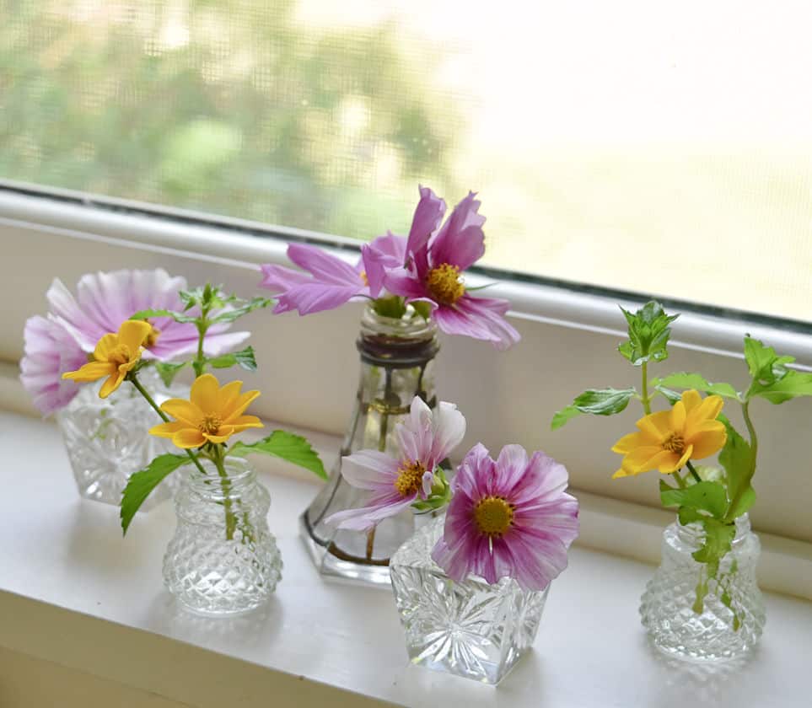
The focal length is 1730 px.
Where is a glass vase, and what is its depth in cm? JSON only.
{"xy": [373, 430], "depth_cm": 68.4}
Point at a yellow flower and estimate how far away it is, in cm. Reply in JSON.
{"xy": [673, 437], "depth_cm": 61.1}
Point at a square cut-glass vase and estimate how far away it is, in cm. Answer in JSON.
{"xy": [460, 614], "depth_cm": 61.9}
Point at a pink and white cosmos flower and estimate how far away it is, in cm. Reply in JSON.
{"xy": [129, 300], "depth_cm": 71.8}
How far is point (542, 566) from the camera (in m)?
0.59
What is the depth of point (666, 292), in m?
0.71
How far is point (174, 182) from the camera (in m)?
0.79
